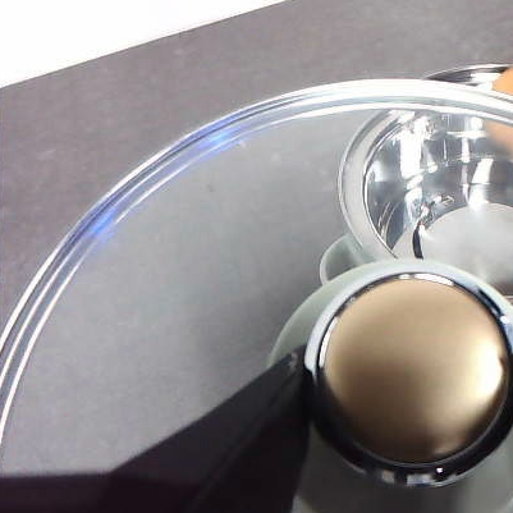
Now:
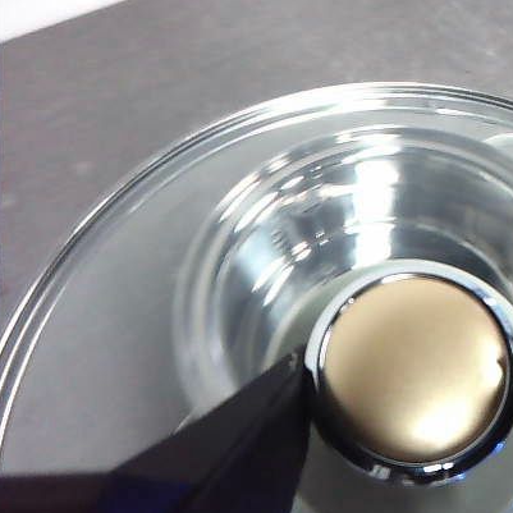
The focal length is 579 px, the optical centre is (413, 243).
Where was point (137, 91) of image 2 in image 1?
[311, 60]
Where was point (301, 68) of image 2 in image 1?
[437, 47]
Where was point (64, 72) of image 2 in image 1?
[260, 44]
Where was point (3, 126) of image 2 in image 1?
[214, 79]
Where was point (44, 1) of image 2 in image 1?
out of view
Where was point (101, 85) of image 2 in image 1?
[286, 54]
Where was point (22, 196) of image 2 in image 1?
hidden
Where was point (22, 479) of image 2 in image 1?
on the gripper
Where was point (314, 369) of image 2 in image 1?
moved
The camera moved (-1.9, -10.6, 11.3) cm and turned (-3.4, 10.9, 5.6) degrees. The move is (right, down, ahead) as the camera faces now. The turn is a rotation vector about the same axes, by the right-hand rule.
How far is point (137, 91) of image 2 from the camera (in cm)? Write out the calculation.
Same point in image 1: (311, 60)
Lens distortion: small
Without the rotation = (311, 60) rotated by (3.4, -10.9, -5.6) degrees = (168, 27)
Shift in y = 27 - 91 = -64 px
Pixels from centre = 27 - 243 = -216 px
Depth = (focal length · move down - pixels from centre · move ahead) / shift = (579 · (-10.6) - (-216) · 11.3) / (-64) = (-6137.4 - (-2440.8)) / (-64) = -3696.6 / (-64) = 57.8 cm
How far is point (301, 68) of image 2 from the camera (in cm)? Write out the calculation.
Same point in image 1: (437, 47)
Lens distortion: small
Without the rotation = (437, 47) rotated by (3.4, -10.9, -5.6) degrees = (304, 9)
Shift in y = 9 - 68 = -59 px
Pixels from centre = 9 - 243 = -234 px
Depth = (focal length · move down - pixels from centre · move ahead) / shift = (579 · (-10.6) - (-234) · 11.3) / (-59) = (-6137.4 - (-2644.2)) / (-59) = -3493.2 / (-59) = 59.2 cm
